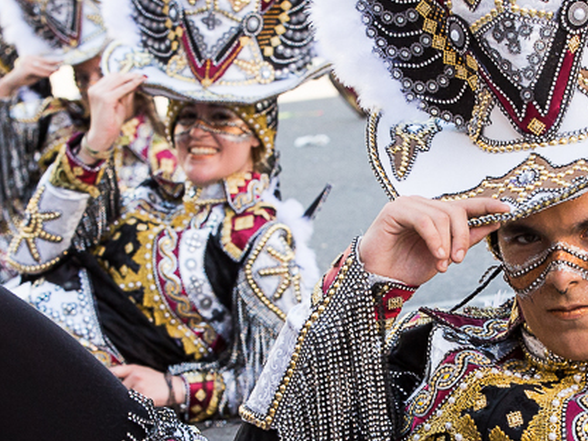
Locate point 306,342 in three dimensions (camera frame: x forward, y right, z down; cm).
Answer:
(237, 2, 20)

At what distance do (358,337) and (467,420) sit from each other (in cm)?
30

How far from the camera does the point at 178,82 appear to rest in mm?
4633

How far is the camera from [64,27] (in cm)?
643

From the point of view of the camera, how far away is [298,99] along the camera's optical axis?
47.2 ft

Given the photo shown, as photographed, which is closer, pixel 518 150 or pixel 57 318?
pixel 518 150

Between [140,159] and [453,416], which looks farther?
[140,159]

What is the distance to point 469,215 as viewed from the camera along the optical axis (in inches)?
90.1

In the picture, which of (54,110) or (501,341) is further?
(54,110)

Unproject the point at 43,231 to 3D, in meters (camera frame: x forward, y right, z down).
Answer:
(4.67, -0.78, 0.03)

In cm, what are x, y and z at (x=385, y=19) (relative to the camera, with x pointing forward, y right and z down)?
(260, 16, -36)

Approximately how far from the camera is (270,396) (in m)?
2.41

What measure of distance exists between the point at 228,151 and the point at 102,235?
488 mm

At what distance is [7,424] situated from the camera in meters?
2.54

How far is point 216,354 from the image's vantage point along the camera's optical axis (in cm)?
479

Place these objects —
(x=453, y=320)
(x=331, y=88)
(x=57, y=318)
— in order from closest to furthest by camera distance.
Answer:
(x=453, y=320) → (x=57, y=318) → (x=331, y=88)

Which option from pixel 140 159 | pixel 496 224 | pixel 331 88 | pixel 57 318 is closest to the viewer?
pixel 496 224

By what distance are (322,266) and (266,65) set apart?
2.45m

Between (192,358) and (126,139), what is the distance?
167 cm

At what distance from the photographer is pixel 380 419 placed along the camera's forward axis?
8.00ft

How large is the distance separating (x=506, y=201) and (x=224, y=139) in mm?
2443

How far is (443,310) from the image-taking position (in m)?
2.79

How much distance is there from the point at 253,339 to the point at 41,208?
0.77 metres
